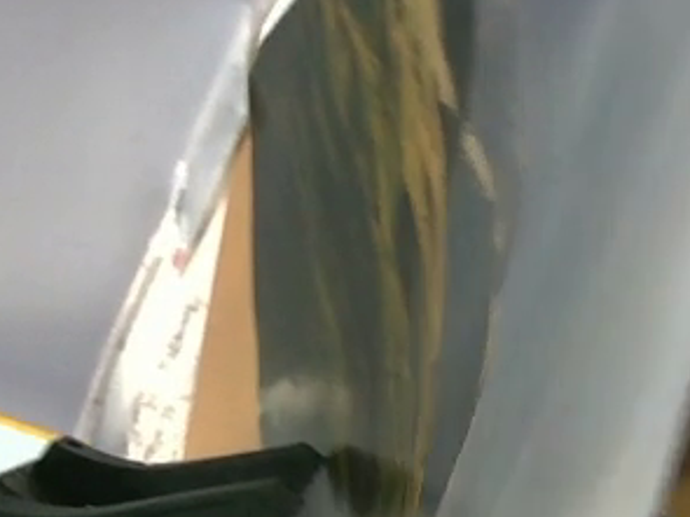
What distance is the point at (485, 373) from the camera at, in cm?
About 28.4cm.
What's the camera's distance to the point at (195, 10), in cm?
About 52.9cm.
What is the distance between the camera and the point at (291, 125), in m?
About 0.457m.
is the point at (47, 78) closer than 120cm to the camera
Yep.
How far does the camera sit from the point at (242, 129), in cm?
About 52.3cm.
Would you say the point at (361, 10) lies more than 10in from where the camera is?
Yep.
